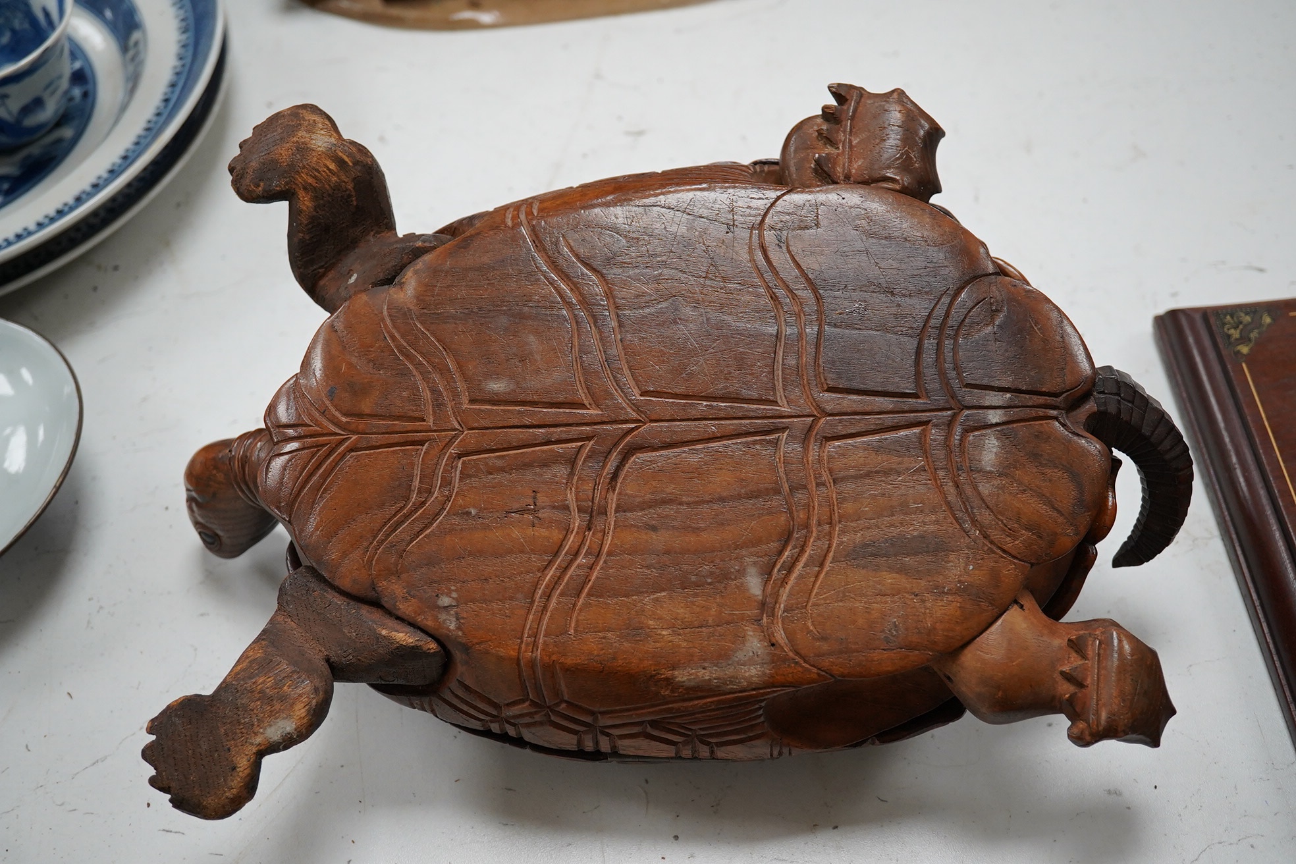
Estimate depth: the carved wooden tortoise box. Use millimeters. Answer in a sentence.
The distance between the lens and the carved wooden tortoise box is 587 millimeters.
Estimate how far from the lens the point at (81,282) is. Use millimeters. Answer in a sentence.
Seen from the camera, the point at (81,282) lies at a depth of 824 millimeters.
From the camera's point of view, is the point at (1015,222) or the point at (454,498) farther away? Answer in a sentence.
Comparing the point at (454,498) with the point at (1015,222), the object at greater depth is the point at (1015,222).
